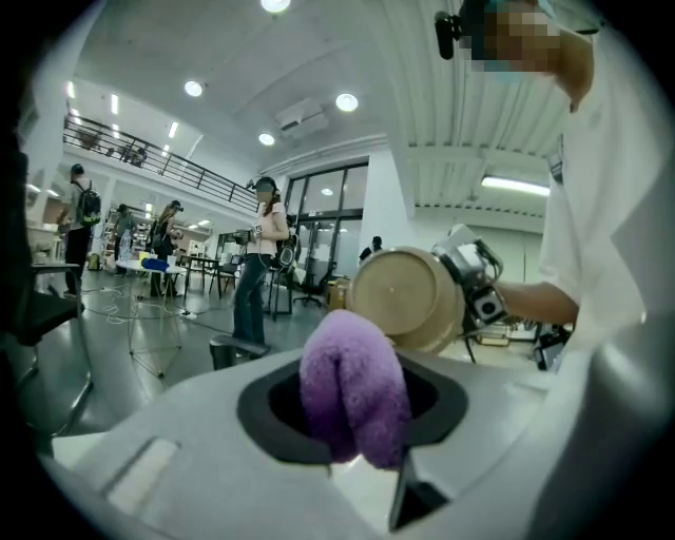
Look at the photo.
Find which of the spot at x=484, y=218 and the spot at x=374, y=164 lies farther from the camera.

the spot at x=374, y=164

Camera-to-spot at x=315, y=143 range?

about 4.72 metres

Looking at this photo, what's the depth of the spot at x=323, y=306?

about 3.62 metres

